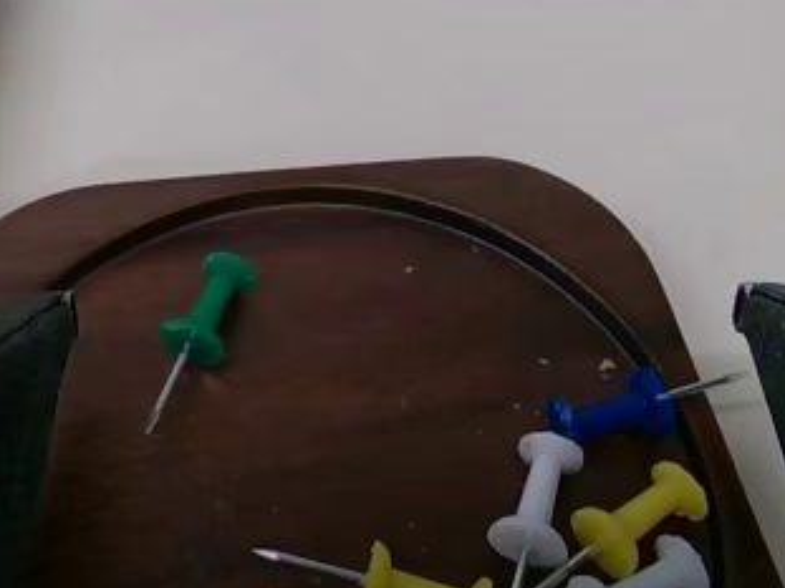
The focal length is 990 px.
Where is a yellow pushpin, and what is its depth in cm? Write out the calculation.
Location: (609, 536)
Endpoints: (551, 573), (699, 487)
Span in the image = √((699 - 551)² + (573 - 487)²) = 171 px
True span ≈ 2.0 cm
Distance from the camera = focal length · true span / span in the image = 990 · 2.0 / 171 = 11.6 cm
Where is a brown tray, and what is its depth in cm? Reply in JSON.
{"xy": [435, 296], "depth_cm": 13.0}
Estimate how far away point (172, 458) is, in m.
0.116
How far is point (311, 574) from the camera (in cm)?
10.9
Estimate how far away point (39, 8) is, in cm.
16.1
